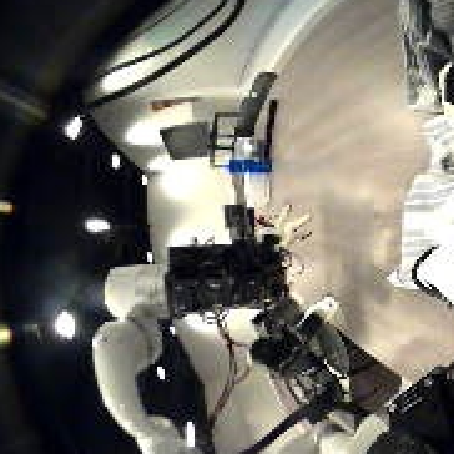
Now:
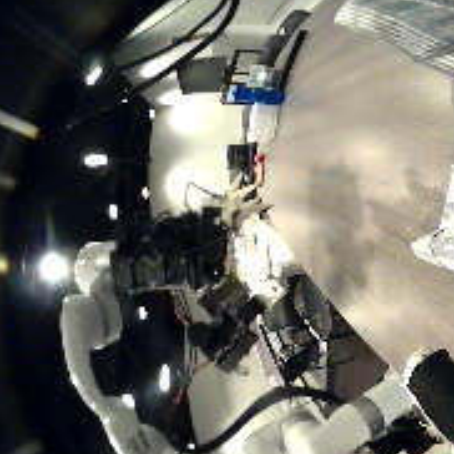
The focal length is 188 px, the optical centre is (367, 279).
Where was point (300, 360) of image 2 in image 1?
[325, 398]
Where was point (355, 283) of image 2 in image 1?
[359, 313]
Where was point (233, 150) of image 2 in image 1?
[228, 210]
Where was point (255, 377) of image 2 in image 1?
hidden
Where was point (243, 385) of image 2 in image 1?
hidden
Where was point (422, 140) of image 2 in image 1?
[383, 201]
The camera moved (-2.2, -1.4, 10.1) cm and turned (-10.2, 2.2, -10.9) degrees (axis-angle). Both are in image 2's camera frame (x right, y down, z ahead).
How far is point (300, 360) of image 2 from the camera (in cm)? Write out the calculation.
In image 1: (325, 398)
Lens distortion: too large to triangulate
Depth by eye ≈ 166.1 cm
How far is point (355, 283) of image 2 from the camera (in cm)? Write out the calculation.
In image 1: (359, 313)
Lens distortion: small
Without the rotation = (359, 313) rotated by (10.2, -2.2, 10.9) degrees = (349, 277)
Parallax in x = 349 − 355 = -6 px, too small to triangulate
Depth by eye ≈ 38.9 cm
